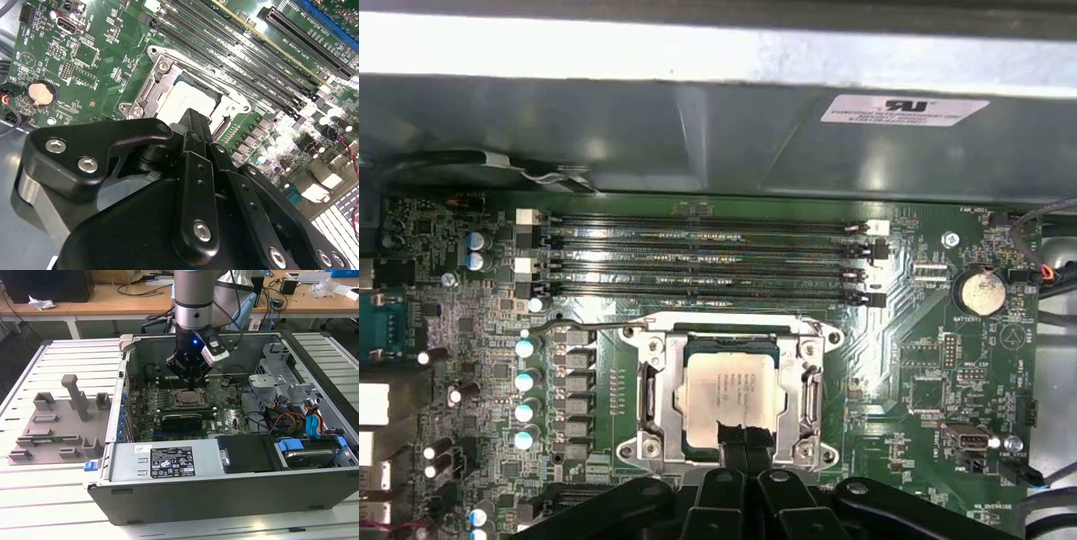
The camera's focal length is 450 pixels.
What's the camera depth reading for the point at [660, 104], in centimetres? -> ~10 centimetres
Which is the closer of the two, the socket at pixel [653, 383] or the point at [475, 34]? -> The point at [475, 34]
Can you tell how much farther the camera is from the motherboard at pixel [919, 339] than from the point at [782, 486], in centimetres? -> ~10 centimetres
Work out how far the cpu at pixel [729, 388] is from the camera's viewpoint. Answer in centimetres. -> ~20 centimetres
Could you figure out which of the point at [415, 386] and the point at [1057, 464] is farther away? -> The point at [1057, 464]
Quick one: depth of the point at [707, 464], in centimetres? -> ~20 centimetres
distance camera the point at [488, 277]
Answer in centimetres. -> ~21 centimetres
